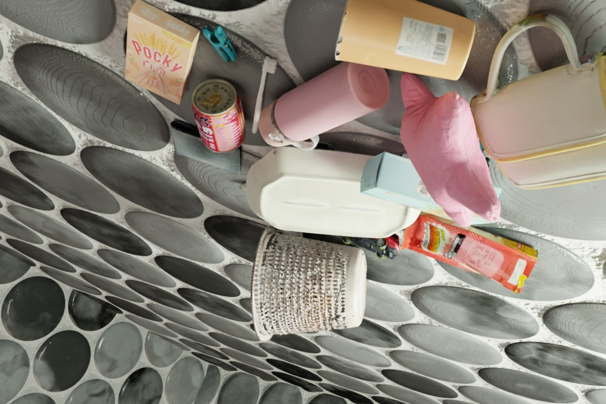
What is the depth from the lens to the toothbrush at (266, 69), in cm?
77.9
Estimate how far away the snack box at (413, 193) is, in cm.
76.8
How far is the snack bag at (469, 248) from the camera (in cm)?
92.5
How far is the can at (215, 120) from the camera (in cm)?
80.1
